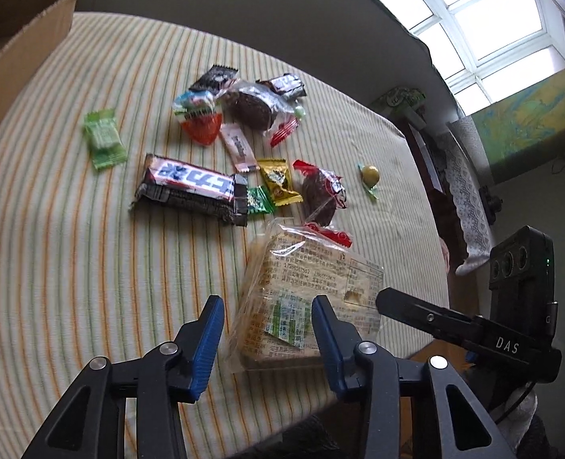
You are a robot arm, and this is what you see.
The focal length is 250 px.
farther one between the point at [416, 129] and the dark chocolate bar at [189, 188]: the point at [416, 129]
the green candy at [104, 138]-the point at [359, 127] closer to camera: the green candy at [104, 138]
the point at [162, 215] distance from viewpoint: 5.4 inches
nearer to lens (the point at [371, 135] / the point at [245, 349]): the point at [245, 349]
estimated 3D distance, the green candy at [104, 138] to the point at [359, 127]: 13.4 inches
